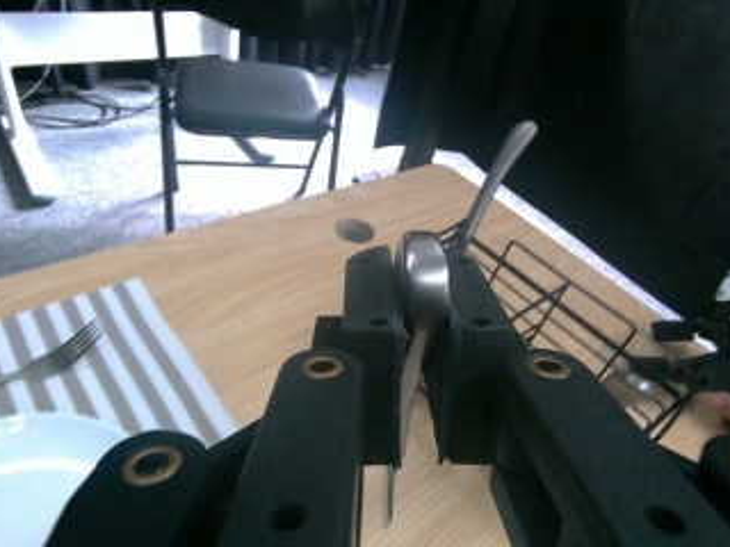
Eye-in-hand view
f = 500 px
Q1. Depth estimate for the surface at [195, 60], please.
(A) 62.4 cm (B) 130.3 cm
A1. B

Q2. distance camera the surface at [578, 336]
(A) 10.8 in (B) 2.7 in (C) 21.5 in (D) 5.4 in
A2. C

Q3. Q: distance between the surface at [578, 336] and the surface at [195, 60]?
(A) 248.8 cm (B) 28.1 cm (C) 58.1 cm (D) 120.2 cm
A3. D

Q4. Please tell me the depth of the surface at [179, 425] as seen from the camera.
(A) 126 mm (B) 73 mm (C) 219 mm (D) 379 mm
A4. D

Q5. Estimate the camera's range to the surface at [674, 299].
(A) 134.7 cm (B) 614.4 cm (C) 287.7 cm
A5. A

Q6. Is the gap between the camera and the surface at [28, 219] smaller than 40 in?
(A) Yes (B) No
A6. B

